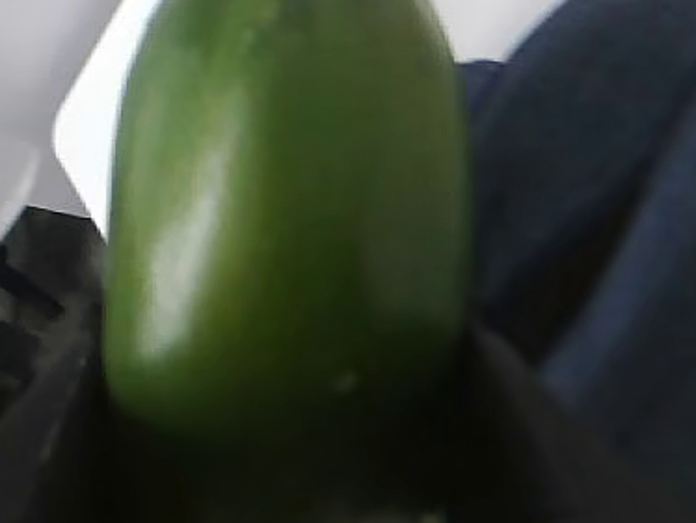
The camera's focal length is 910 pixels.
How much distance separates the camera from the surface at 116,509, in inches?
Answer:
4.1 inches
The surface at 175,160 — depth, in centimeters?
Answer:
8.7 centimeters
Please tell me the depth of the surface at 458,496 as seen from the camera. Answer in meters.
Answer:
0.111 meters
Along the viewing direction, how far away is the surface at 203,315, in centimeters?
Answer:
8.8 centimeters
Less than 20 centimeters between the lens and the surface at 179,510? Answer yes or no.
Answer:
yes
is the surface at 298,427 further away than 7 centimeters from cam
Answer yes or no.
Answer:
yes
